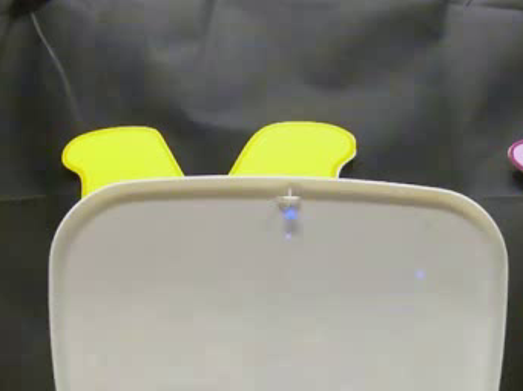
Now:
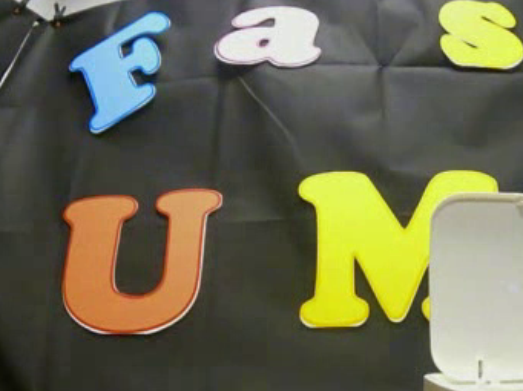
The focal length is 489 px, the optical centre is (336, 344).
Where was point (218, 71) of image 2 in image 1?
[11, 8]
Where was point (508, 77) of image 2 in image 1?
[399, 0]
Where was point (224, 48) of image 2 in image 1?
out of view
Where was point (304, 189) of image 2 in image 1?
[70, 154]
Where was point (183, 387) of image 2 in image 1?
out of view
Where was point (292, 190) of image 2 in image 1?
[56, 157]
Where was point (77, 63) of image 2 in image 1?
out of view
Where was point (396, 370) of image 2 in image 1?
out of view
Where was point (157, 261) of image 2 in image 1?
out of view
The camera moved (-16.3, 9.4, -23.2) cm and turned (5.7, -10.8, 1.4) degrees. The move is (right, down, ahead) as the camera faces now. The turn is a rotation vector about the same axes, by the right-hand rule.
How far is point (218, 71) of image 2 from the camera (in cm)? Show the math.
Same point in image 1: (11, 8)
Lens distortion: too large to triangulate
Depth by eye ~ 78.4 cm
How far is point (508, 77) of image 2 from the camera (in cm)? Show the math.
Same point in image 1: (399, 0)
Lens distortion: too large to triangulate
Depth by eye ~ 82.0 cm
